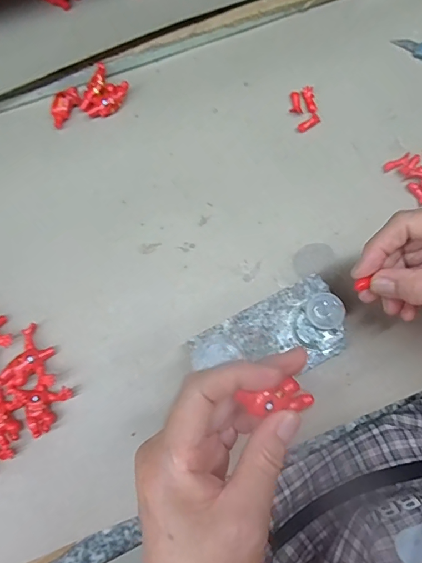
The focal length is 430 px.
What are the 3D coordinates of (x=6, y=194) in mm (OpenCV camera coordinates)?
(-176, -75, 366)

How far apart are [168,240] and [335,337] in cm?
15.1

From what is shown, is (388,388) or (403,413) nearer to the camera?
(388,388)

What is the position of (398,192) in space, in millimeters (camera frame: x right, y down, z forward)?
(156, -74, 354)

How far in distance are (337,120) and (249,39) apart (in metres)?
0.117

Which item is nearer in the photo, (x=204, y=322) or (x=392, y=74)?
(x=204, y=322)

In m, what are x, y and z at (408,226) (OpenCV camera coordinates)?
(0.117, -0.033, 0.253)

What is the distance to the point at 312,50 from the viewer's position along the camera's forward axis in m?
0.392

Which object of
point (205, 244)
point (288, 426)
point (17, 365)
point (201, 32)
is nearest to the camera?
point (288, 426)

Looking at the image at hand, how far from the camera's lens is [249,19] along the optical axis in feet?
1.282

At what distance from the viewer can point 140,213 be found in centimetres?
35.6

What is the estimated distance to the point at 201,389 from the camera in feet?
0.650

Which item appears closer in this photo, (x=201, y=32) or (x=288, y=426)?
(x=288, y=426)

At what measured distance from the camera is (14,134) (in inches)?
14.85

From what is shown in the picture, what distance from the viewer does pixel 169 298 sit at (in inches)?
13.29

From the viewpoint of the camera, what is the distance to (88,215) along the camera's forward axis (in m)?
0.359

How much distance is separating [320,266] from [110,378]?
185mm

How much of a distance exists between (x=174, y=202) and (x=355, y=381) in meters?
0.202

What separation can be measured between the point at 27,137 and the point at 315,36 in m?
0.278

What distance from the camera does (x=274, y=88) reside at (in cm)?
38.4

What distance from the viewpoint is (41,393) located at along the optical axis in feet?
1.032

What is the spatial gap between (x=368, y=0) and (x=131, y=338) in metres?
0.380

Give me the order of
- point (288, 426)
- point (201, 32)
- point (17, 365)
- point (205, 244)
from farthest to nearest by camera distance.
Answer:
point (201, 32), point (205, 244), point (17, 365), point (288, 426)
